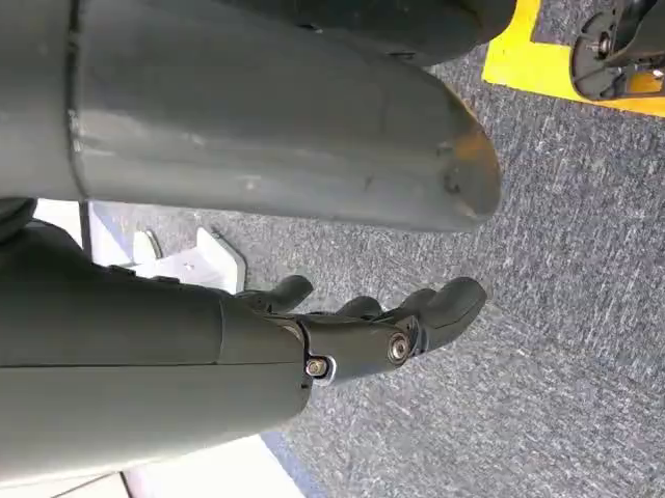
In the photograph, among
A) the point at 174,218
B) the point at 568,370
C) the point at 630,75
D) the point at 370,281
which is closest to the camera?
the point at 630,75

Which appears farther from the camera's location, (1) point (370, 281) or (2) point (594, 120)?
(1) point (370, 281)

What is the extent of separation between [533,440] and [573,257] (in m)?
0.27

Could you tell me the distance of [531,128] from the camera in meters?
0.58

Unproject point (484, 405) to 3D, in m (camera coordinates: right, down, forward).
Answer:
(0.236, 0.242, 0.682)

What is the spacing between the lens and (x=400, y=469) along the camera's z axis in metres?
0.85

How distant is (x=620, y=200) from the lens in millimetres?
503

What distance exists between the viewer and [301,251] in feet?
3.35

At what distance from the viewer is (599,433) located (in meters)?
0.55

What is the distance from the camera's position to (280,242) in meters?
1.08

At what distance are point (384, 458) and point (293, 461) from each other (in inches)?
15.08

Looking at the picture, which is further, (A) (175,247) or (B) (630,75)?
(A) (175,247)

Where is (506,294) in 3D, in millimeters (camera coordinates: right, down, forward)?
(250, 65, 634)

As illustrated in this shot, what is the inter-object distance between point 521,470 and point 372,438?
333 mm

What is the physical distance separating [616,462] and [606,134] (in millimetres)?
404

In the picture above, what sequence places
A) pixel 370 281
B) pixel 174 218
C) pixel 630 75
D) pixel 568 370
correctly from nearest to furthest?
pixel 630 75
pixel 568 370
pixel 370 281
pixel 174 218

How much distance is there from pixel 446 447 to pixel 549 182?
47.5 centimetres

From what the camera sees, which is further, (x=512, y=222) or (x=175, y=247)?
(x=175, y=247)

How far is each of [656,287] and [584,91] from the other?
9.46 inches

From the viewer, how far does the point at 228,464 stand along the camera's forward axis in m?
1.41

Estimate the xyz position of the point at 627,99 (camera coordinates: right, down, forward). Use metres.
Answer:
(0.329, -0.168, 0.484)

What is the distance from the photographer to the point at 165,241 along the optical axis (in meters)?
1.69

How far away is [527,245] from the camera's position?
0.60m
